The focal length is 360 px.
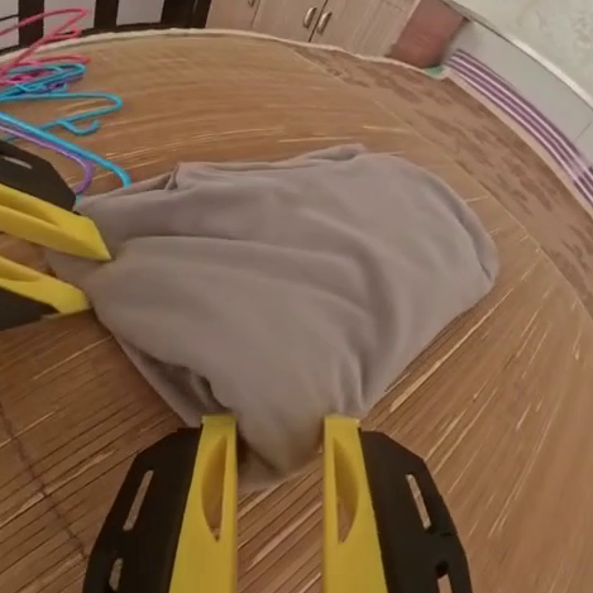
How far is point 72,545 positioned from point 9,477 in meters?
0.049

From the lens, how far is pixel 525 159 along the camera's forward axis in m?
1.079

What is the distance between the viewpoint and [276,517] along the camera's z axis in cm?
16.1

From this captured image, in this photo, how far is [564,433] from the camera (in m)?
0.317

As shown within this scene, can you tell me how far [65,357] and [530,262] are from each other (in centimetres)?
61.7

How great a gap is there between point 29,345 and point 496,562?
0.355 metres

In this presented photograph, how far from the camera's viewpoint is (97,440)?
0.154m

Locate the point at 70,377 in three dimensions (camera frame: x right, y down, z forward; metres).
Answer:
(-0.124, 0.036, 0.169)

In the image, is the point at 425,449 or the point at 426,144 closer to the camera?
the point at 425,449

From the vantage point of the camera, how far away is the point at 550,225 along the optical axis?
73.4 cm

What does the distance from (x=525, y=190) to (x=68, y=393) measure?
994mm

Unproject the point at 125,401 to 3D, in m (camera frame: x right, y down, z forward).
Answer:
(-0.092, 0.052, 0.173)

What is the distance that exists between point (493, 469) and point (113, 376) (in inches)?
11.37

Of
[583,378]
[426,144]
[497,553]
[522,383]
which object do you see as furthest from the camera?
[426,144]

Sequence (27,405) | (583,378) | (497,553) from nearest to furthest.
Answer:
(27,405)
(497,553)
(583,378)

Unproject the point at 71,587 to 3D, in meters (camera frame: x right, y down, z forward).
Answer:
(-0.106, 0.124, 0.104)

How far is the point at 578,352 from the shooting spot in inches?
17.24

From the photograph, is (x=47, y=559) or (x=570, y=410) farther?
(x=570, y=410)

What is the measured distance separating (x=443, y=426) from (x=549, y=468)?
0.511ft

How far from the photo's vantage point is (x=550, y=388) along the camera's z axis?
346 mm

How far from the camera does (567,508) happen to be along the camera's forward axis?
256 millimetres

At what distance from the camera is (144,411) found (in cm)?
17.3
